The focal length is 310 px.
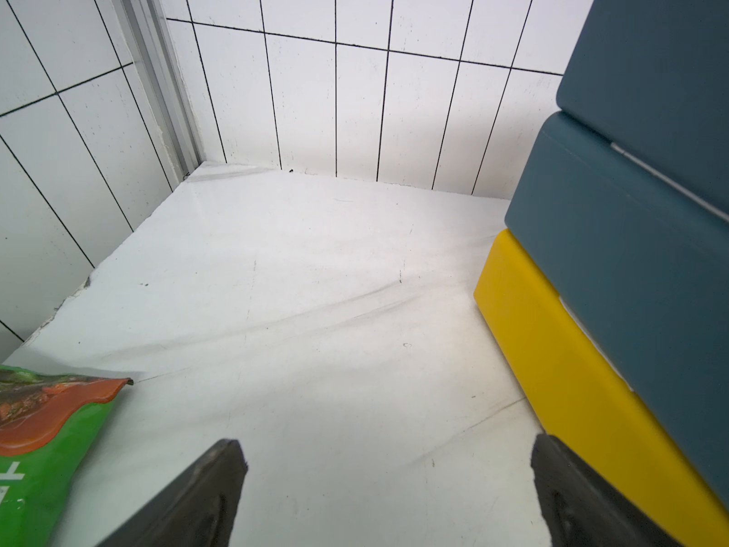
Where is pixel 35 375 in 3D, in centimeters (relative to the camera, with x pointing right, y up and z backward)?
(-18.0, -5.2, -17.4)

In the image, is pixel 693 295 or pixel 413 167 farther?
pixel 413 167

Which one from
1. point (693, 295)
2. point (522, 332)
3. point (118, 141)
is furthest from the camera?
point (118, 141)

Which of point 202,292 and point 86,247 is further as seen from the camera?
point 86,247

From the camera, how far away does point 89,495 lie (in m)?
0.159

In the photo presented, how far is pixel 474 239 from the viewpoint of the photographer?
12.96 inches

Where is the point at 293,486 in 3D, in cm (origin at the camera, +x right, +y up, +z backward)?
(-3.8, -10.7, -16.7)

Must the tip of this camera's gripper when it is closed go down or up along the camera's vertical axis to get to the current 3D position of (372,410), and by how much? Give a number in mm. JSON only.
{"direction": "down", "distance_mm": 32}

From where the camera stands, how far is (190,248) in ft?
0.964

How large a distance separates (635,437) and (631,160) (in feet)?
0.378

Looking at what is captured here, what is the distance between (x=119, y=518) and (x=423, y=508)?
0.152 m

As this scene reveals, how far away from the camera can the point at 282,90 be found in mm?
370

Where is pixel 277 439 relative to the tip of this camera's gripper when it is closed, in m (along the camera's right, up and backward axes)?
(-0.054, -0.041, -0.087)

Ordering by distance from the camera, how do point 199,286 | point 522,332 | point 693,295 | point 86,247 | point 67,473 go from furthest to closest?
point 86,247, point 199,286, point 522,332, point 67,473, point 693,295

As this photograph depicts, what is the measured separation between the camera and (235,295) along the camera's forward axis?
10.02 inches

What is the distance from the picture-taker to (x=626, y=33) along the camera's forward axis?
12.1 cm

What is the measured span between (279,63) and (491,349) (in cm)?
36.1

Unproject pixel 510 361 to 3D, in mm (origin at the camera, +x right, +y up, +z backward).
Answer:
(105, -59, -217)

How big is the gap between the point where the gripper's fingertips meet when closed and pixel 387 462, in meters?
0.097

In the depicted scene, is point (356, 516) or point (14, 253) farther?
point (14, 253)

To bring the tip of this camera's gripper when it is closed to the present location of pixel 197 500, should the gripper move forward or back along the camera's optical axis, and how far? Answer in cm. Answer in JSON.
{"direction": "back", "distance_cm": 2.0}

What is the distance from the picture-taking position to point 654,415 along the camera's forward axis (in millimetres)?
130

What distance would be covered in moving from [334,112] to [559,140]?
284 mm

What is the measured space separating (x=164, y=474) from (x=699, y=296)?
253 millimetres

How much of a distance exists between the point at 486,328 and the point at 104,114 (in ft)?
1.381

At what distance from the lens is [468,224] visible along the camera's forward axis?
0.350m

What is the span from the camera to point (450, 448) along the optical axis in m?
0.185
